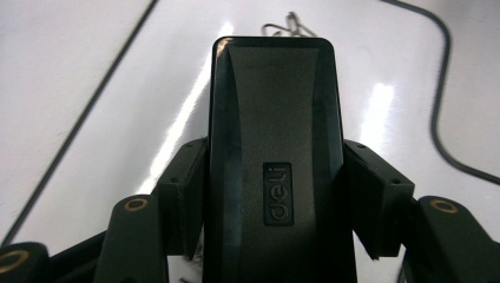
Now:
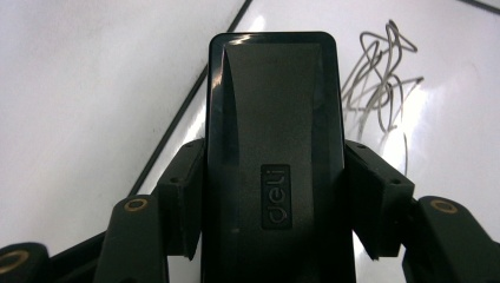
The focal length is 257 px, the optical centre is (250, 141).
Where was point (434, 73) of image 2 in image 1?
hidden
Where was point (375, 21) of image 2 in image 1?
[279, 13]
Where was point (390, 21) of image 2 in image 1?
[292, 13]
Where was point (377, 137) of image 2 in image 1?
hidden
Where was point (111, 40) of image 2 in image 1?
[16, 47]
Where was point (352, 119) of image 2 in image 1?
hidden
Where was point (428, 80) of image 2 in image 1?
hidden
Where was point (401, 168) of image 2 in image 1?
hidden
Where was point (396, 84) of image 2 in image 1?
hidden
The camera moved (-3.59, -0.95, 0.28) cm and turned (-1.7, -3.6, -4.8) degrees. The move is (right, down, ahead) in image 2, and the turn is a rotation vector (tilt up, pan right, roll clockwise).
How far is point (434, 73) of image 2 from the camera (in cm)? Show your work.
Match in image 1: hidden, so can't triangulate
Estimated depth ≈ 12.8 cm
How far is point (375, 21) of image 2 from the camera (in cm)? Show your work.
Match in image 1: (279, 13)
Lens distortion: small
With the camera's turn undone = (279, 13) rotated by (1.7, 3.6, 4.8) degrees = (307, 6)
Parallax in x = 307 - 375 = -68 px
Pixels from centre = 307 - 250 = 57 px
Depth = (focal length · move right - pixels from centre · move ahead) / parallax = (257 · (-3.59) - 57 · 0.28) / (-68) = (-922.63 - 15.96) / (-68) = -938.59 / (-68) = 13.8 cm
